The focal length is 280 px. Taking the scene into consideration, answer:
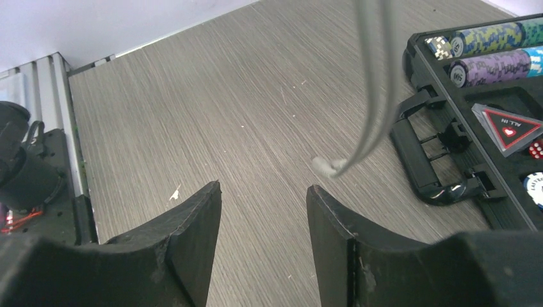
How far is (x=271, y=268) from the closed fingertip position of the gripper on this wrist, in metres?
0.167

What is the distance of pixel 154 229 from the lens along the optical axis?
0.085 m

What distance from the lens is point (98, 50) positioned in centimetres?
55.4

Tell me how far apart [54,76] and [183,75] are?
244mm

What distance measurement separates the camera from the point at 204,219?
0.363 feet

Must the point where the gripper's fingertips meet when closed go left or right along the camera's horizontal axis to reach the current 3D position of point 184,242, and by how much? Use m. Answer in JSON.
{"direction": "left", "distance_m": 0.023}

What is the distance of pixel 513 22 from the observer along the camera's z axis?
350 mm

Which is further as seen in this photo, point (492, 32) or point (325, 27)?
point (325, 27)

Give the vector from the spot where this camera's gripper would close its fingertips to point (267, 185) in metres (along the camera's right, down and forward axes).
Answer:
(0.002, 0.017, 0.186)

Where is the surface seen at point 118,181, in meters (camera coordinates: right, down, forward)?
(-0.196, 0.032, 0.360)

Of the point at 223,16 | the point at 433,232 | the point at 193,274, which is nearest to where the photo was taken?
the point at 193,274

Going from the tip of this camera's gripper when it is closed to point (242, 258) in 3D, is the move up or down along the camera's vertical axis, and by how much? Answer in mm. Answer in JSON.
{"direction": "down", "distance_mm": 89}

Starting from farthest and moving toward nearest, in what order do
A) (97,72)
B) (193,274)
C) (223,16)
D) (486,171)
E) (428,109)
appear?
1. (223,16)
2. (97,72)
3. (428,109)
4. (486,171)
5. (193,274)

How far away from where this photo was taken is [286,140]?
368mm

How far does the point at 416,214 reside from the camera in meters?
0.299

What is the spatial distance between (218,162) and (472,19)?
484 mm

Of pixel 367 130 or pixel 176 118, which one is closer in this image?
pixel 367 130

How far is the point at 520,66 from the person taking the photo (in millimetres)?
313

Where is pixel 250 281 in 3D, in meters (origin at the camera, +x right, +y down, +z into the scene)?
(-0.018, 0.126, 0.280)

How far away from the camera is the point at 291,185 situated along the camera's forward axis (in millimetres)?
332

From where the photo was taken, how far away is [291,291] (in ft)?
0.891

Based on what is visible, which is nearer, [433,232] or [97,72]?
[433,232]

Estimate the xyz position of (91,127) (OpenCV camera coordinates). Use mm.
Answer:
(-266, -44, 414)

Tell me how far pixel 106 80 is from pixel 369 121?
0.432m

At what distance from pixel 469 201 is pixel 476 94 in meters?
0.124

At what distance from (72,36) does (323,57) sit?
1.536 feet

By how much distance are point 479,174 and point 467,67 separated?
0.131 m
